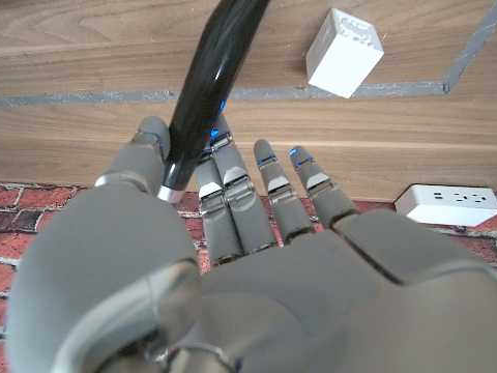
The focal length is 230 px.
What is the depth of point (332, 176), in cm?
47.6
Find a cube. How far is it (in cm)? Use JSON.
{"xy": [344, 49], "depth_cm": 23.2}
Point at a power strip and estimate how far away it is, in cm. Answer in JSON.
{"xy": [449, 202], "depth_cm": 43.5}
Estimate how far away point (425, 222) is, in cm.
48.0
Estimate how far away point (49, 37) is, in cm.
31.8
